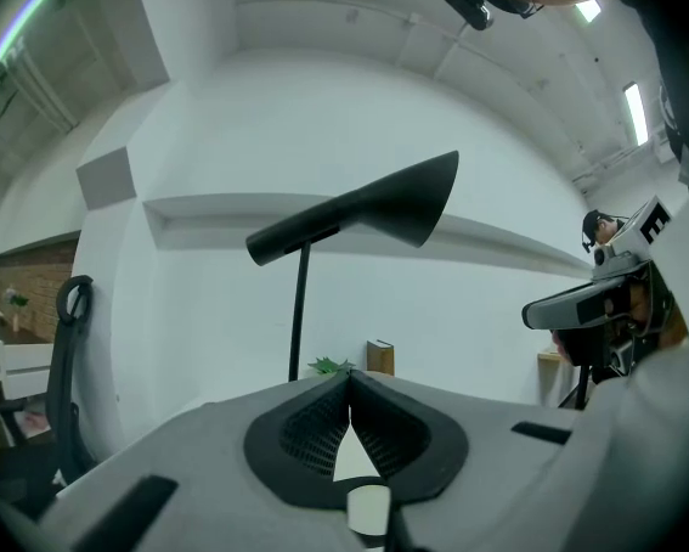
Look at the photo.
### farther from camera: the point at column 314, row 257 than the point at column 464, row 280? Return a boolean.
false

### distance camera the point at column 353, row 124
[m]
about 0.696 m

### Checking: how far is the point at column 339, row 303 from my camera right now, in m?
about 0.696 m

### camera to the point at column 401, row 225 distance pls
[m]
about 0.210 m

